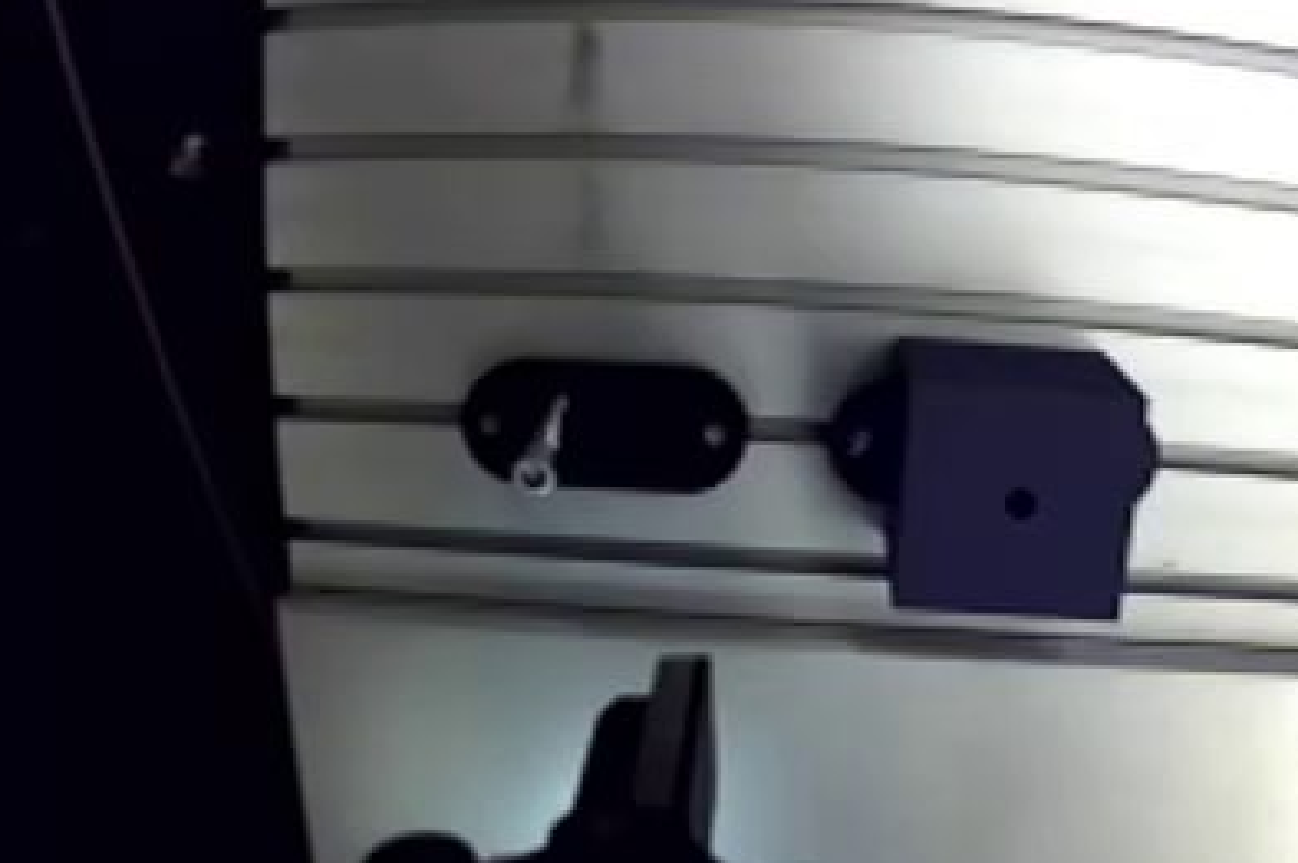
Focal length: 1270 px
Which way across the photo must the dark block @ 1009,482 be dragged so that it reaches the black oval holder @ 620,426? Answer right or left. left
Is the black oval holder @ 620,426 too big across to fit between gripper fingers set to 2 centimetres? yes
